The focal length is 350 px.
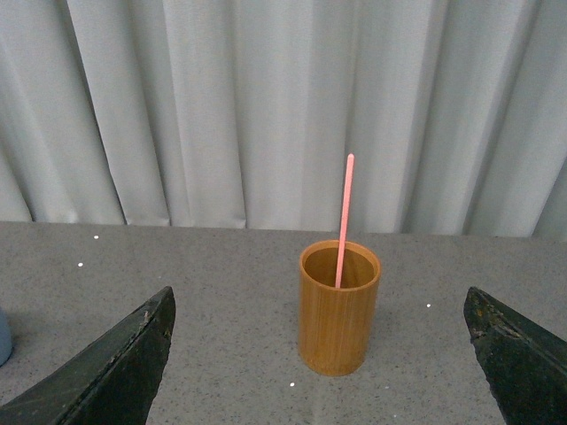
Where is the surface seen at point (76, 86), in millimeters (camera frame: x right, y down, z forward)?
(-313, -198, 528)

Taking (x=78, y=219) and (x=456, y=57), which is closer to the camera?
(x=456, y=57)

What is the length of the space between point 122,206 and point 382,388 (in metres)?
0.512

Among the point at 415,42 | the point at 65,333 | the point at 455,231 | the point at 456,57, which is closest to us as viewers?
the point at 65,333

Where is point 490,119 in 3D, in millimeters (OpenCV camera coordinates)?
(313, -148, 530)

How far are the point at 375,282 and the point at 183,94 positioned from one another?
37.7 centimetres

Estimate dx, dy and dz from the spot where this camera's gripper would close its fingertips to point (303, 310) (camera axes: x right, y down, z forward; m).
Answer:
(0.013, 0.075, 0.269)

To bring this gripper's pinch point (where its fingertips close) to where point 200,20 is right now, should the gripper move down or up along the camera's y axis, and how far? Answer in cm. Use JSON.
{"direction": "up", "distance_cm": 28.2}

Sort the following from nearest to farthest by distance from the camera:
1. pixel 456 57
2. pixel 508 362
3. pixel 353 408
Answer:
1. pixel 508 362
2. pixel 353 408
3. pixel 456 57

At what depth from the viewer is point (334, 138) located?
21.99 inches

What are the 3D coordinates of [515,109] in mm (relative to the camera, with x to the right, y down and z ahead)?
(371, -173, 560)

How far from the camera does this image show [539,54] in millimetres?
510

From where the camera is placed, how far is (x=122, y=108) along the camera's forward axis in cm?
52.9

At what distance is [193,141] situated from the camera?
55.0 centimetres

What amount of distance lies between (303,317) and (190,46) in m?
0.382

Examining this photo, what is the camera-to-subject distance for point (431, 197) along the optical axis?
0.646 m

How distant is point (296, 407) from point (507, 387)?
1.047 feet

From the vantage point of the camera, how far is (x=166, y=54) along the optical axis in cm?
51.3

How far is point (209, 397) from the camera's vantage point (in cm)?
36.8

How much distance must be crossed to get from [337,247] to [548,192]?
1.422 feet

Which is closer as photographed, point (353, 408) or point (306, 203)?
point (353, 408)

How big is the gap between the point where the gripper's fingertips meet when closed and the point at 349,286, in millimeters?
319

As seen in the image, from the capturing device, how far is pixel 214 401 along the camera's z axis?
0.364 meters

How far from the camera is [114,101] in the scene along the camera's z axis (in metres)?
0.520

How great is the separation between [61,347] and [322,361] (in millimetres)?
314

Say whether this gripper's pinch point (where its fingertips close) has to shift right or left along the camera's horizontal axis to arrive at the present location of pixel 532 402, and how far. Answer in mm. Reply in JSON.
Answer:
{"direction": "right", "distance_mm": 46}

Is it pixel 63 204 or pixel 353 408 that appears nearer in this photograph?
pixel 353 408
